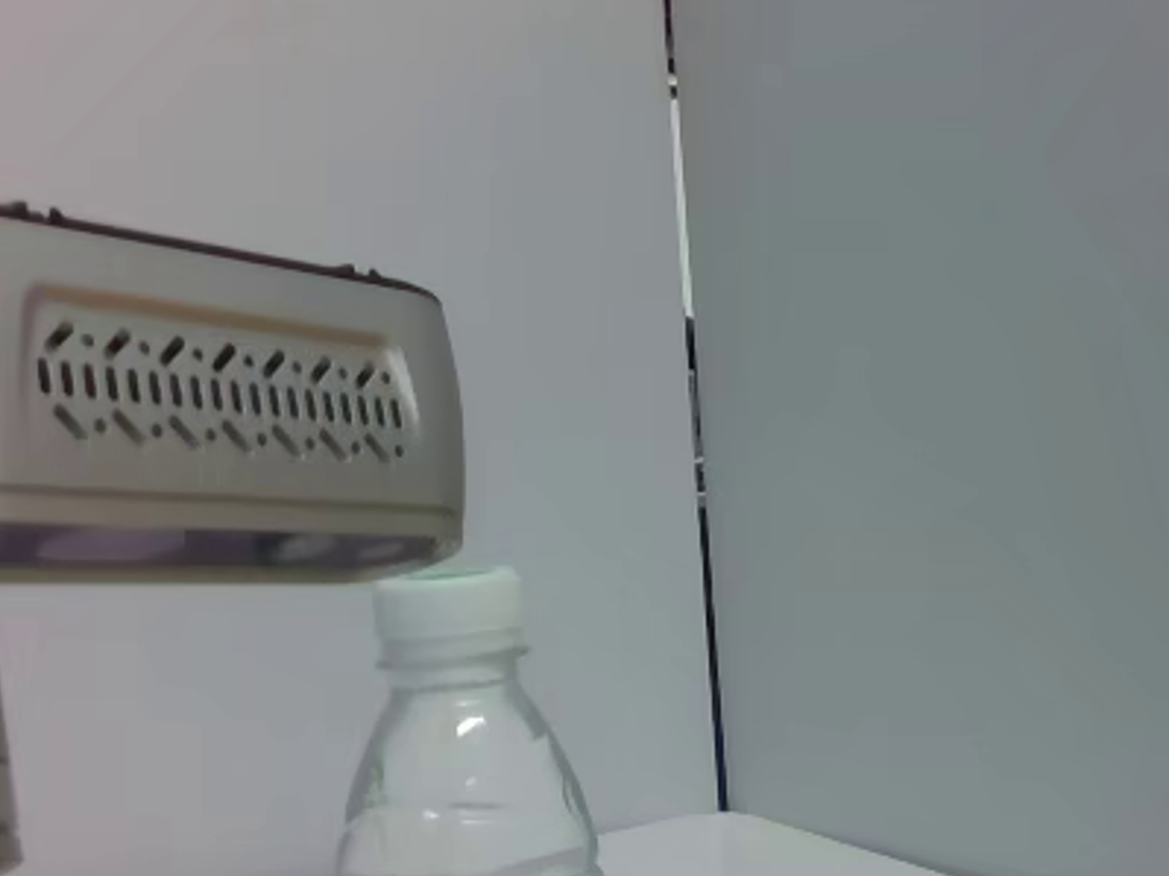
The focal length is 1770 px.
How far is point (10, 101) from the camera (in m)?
0.736
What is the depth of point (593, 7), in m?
0.865
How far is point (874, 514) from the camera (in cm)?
78.7
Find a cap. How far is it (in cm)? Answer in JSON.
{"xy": [438, 616], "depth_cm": 38.0}
